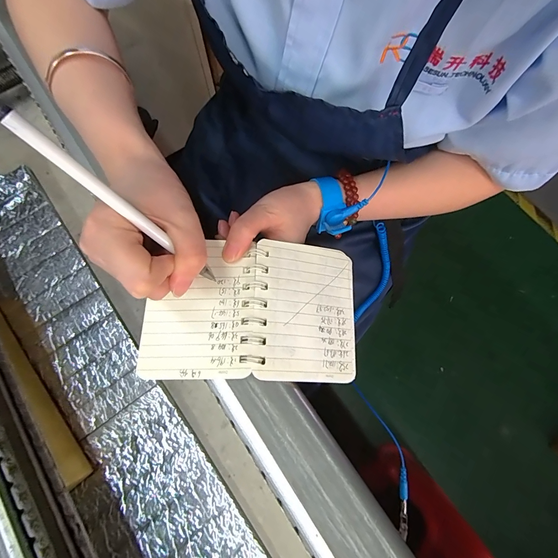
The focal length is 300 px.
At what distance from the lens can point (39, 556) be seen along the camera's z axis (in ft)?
0.62

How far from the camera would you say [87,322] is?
1.064 ft

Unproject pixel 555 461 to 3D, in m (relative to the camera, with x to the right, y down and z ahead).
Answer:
(0.749, 0.494, 0.816)

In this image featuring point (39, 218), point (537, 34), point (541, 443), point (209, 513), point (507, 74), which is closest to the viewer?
point (537, 34)

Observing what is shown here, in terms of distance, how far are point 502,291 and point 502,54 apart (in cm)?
104.2

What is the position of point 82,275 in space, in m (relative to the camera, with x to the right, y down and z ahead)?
(-0.221, -0.004, 0.338)

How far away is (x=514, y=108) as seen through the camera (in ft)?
0.64

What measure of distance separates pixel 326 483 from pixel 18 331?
34.3 centimetres

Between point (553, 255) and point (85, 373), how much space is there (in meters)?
1.33

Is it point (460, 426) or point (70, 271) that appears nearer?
point (70, 271)

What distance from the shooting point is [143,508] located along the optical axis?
0.902 feet

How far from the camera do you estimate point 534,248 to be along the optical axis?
1021mm

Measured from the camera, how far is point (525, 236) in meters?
1.03

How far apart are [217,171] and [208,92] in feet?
2.37

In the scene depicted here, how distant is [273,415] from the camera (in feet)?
0.65

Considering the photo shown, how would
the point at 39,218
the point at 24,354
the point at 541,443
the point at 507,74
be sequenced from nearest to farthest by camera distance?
the point at 507,74, the point at 24,354, the point at 39,218, the point at 541,443

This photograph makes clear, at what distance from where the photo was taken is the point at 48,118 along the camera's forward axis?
0.908 ft

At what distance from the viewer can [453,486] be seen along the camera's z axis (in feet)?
2.64

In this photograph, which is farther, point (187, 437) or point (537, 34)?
point (187, 437)

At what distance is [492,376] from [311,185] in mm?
973

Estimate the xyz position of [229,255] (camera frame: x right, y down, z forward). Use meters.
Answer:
(-0.036, -0.017, 0.219)

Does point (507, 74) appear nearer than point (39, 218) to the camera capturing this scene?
Yes

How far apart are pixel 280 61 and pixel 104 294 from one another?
0.28 meters
